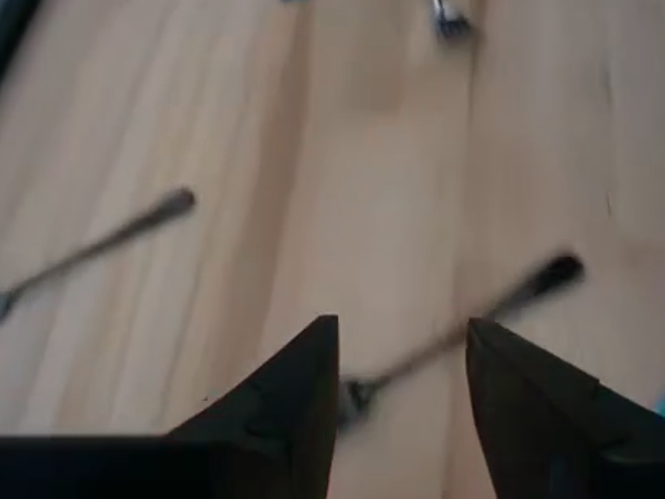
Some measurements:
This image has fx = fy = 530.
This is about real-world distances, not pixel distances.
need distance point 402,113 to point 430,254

108 mm

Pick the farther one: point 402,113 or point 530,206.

point 402,113

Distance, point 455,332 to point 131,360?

196 mm

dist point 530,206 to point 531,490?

266 mm

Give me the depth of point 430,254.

317 mm

